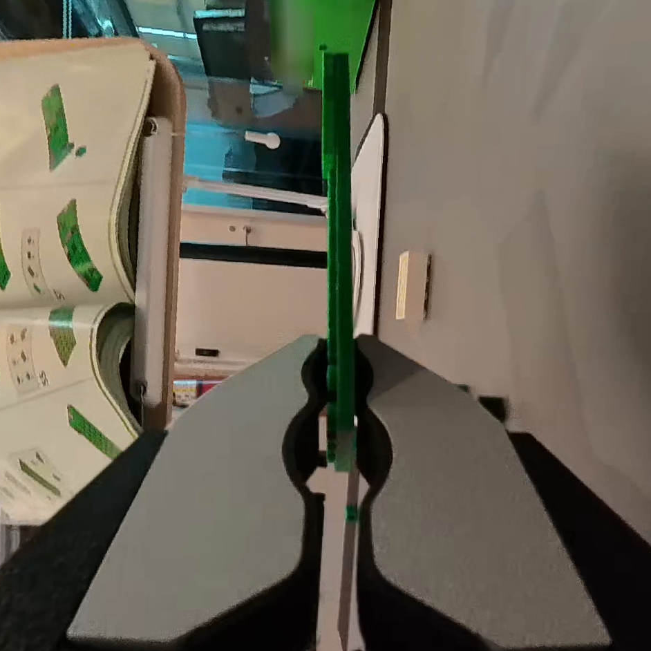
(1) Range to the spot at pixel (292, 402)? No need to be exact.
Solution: Roughly 0.10m from the viewpoint.
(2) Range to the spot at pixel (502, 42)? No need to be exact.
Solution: Roughly 0.21m from the viewpoint.
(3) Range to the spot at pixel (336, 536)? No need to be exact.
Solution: Roughly 0.50m from the viewpoint.
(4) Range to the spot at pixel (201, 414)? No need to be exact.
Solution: Roughly 0.10m from the viewpoint.
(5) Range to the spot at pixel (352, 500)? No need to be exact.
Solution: Roughly 0.42m from the viewpoint.
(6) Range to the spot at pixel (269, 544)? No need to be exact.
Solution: Roughly 0.07m from the viewpoint.
